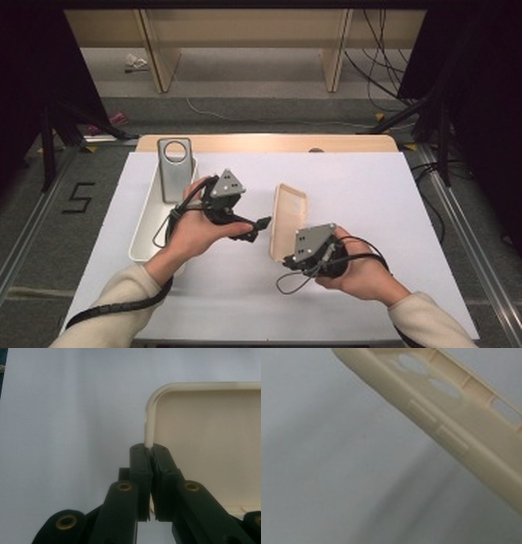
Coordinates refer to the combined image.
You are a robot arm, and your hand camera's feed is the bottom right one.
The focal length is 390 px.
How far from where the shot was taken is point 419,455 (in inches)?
11.19

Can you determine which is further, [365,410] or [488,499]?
[365,410]

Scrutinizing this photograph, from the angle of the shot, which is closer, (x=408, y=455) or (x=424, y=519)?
(x=424, y=519)

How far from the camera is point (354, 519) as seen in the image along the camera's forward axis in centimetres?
25.4

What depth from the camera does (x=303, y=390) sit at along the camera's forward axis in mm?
317

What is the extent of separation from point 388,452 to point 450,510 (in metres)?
0.06

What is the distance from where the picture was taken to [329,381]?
0.32m

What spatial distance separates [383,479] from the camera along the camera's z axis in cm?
27.2

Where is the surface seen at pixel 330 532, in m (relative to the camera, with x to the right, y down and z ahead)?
(-0.038, 0.054, 0.249)

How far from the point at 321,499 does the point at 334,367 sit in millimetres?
125

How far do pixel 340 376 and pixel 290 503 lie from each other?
12.0cm

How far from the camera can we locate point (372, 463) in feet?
0.92

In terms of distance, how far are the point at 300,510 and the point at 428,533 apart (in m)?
0.08

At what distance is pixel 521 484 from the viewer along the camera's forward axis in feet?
0.45

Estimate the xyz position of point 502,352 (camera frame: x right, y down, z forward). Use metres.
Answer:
(0.098, -0.083, 0.347)

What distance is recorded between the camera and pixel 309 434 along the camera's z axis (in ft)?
0.96

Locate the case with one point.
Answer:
[477,427]

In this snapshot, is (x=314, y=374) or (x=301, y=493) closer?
(x=301, y=493)
